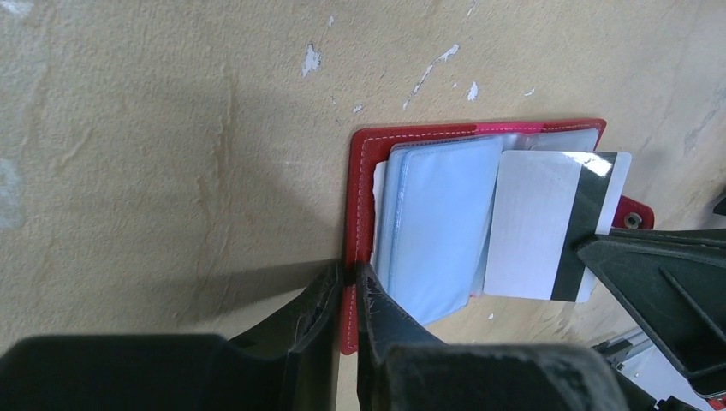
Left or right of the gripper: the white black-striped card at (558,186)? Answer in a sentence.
Aligning the TCP with the white black-striped card at (558,186) requires a shift to the right.
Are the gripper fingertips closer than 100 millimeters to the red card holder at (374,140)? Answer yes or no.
Yes
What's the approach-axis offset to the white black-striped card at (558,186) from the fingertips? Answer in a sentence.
The approach-axis offset between the TCP and the white black-striped card at (558,186) is 39 millimeters.
